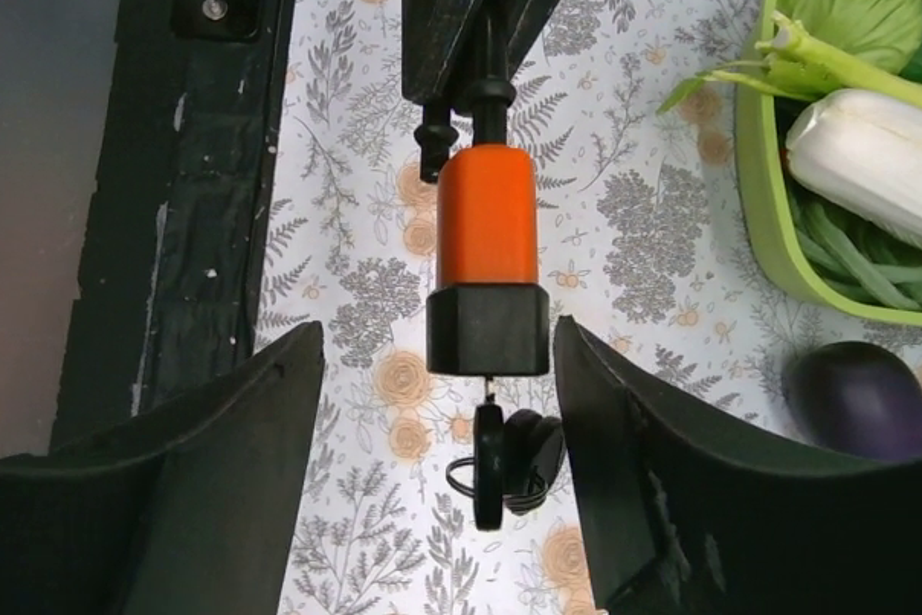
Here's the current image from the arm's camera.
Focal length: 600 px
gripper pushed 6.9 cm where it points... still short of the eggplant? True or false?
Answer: True
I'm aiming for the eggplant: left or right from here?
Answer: right
